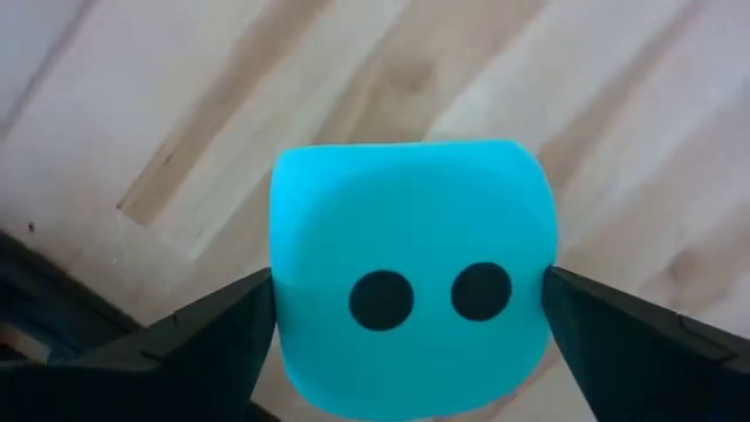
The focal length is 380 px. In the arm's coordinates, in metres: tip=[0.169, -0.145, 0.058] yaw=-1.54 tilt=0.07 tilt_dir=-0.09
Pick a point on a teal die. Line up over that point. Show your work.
Teal die: at (409, 292)
Spot straight below the gripper: (413, 280)
Offset right in the image ≈ -0.002 m
Offset up in the image ≈ 0.002 m
Image right, in the arm's axes = (cos(yaw), sin(yaw)) = (cos(-1.54), sin(-1.54)) = (0.031, -1.000)
Image up, in the arm's axes = (-sin(yaw), cos(yaw)) = (1.000, 0.031)
Move = offset right * image right + offset up * image up = -0.002 * (0.031, -1.000) + 0.002 * (1.000, 0.031) = (0.002, 0.002) m
Goal = tip + move = (0.169, -0.145) + (0.002, 0.002) = (0.171, -0.143) m
Length of the move = sqrt(0.002^2 + 0.002^2) = 0.003 m
Lined up before moving (within 0.02 m)? 0.003 < 0.02, so yes
